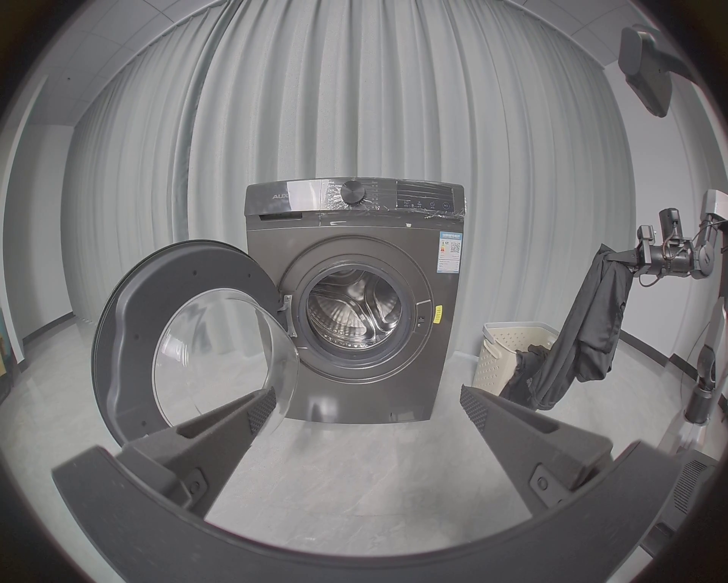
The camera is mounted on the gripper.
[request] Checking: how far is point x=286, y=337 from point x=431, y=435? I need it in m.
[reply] Estimated: 0.651 meters.
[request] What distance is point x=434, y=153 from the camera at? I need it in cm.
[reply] 79.3 centimeters, roughly.
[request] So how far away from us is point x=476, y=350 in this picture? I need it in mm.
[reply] It's 1074 millimeters away.
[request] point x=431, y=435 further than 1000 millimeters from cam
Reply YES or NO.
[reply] NO
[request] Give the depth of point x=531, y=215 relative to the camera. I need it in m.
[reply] I'd estimate 0.817 meters.
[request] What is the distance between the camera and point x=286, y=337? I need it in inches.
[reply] Maybe 16.1 inches.
